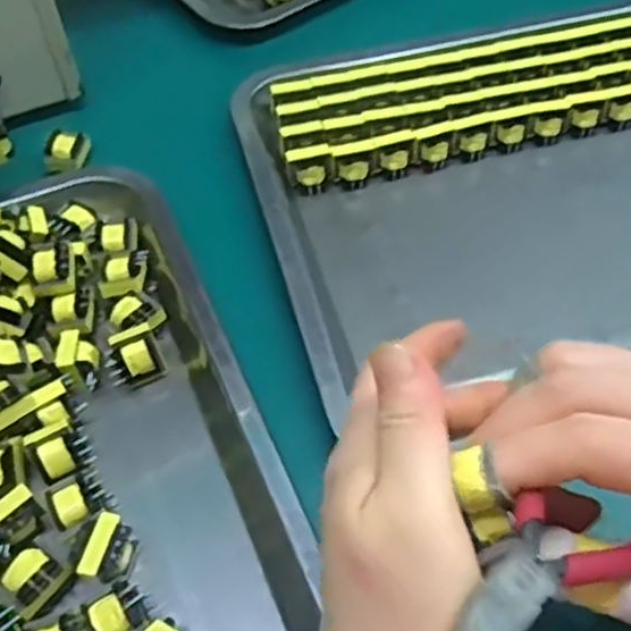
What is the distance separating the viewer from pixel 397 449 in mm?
218

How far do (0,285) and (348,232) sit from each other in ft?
0.58

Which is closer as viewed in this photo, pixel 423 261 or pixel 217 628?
pixel 217 628

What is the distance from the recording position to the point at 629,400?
225 millimetres

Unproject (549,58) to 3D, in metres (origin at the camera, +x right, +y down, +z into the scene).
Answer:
(0.150, -0.164, 0.489)

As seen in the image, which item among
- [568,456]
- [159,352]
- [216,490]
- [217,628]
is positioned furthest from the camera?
[159,352]

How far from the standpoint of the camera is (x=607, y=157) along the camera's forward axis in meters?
0.47

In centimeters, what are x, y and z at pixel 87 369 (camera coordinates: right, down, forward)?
(-10.3, 2.4, 37.5)

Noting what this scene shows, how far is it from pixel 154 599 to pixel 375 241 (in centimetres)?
21.0

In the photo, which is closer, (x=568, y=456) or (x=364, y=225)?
(x=568, y=456)

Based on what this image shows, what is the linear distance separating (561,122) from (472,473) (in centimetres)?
30.2

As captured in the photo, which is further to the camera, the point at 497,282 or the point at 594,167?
the point at 594,167

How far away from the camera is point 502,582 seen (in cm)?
19.8

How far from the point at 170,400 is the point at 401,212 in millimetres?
166

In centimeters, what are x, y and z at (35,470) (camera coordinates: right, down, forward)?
(-11.7, 6.5, 34.9)

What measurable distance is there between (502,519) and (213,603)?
142 mm

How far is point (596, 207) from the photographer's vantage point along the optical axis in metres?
0.45

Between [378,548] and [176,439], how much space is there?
18.2cm

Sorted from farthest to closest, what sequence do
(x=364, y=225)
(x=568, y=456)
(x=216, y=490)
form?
1. (x=364, y=225)
2. (x=216, y=490)
3. (x=568, y=456)

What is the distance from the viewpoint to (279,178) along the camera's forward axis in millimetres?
442

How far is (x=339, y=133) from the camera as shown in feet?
1.50

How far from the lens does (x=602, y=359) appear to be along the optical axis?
24.1cm

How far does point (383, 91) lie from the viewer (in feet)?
1.55
